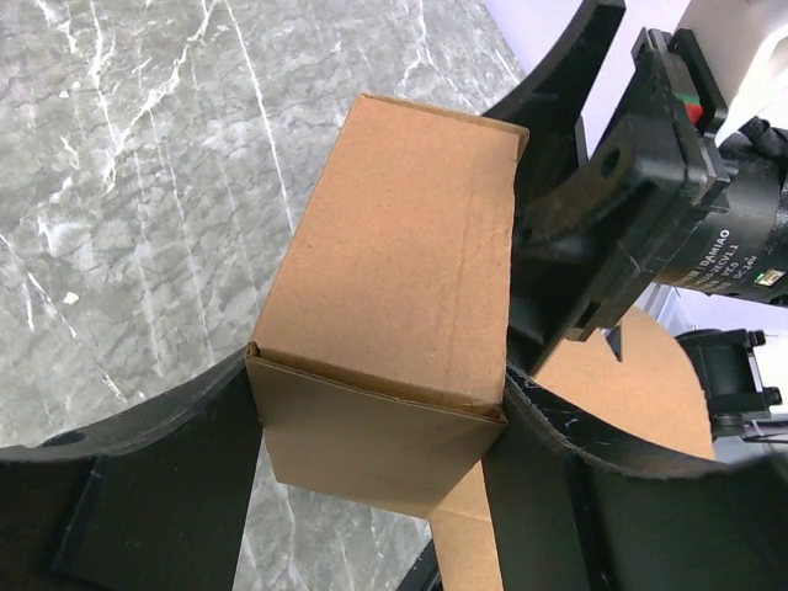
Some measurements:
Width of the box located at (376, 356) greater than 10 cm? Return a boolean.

false

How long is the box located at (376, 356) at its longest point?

14.3 cm

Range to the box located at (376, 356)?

10.8 cm

